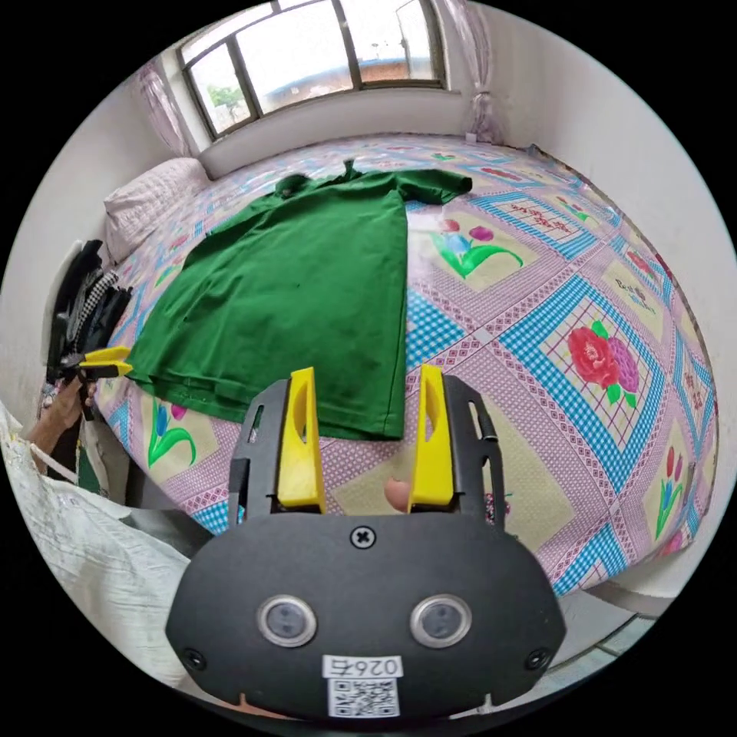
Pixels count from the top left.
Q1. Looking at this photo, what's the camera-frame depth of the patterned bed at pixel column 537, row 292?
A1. Looks like 22.6 centimeters.

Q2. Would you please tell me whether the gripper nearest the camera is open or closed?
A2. It is open.

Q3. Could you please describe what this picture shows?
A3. A gripper with yellow jaws is held in front of a green short-sleeved shirt spread out on a colorful patterned cover, with a window in the background.

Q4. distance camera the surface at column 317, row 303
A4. The depth is 24.1 centimeters.

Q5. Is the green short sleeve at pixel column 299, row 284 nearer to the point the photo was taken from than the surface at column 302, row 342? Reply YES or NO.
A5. NO

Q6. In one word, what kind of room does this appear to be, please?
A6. Bedroom

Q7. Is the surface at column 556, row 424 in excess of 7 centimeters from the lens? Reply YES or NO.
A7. YES

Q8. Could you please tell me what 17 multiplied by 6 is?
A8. 17 multiplied by 6 is 102.

